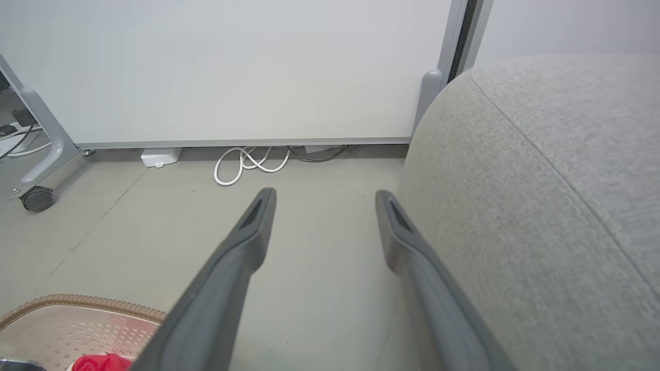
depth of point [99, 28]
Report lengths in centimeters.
It's roughly 48.8 centimetres from the lens.
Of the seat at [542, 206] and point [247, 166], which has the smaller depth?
It's the seat at [542, 206].
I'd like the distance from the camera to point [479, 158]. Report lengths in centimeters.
It's roughly 18.4 centimetres from the lens.
